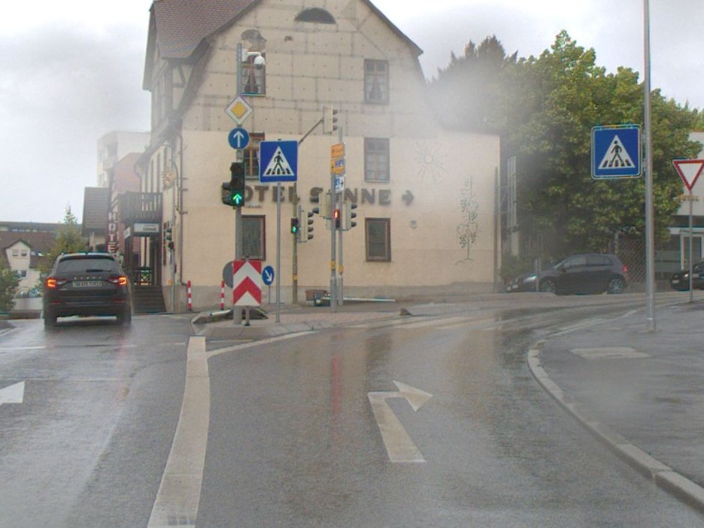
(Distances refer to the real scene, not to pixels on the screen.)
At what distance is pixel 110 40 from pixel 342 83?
25.5 m

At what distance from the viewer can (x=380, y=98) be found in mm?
53474

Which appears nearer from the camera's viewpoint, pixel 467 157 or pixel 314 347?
pixel 314 347

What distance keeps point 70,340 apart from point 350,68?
28847 millimetres

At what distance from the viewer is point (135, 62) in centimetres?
2292

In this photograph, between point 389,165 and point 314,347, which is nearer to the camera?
point 314,347

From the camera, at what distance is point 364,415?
21218 mm

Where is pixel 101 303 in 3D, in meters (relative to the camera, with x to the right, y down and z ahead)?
(-5.04, 0.75, 24.62)

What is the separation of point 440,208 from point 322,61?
7368 millimetres

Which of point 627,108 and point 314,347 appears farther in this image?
point 627,108

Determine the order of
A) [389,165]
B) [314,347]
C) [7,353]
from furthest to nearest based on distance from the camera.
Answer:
1. [389,165]
2. [314,347]
3. [7,353]

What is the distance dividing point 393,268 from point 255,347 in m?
30.4

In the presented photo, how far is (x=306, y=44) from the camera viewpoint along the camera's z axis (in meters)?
47.6

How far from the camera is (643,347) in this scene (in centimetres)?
1605

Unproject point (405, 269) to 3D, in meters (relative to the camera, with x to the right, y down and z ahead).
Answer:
(2.14, 0.21, 48.28)

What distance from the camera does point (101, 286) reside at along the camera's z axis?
2465 cm

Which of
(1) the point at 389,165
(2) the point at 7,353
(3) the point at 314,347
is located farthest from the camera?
(1) the point at 389,165

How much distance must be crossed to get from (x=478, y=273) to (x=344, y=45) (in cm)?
1026

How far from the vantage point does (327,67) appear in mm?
47775

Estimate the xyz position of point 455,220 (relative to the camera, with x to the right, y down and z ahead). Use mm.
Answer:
(4194, -1670, 49028)

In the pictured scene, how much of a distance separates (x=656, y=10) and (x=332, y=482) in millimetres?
9321

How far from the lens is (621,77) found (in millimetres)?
52619

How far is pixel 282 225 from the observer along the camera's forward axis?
47030mm
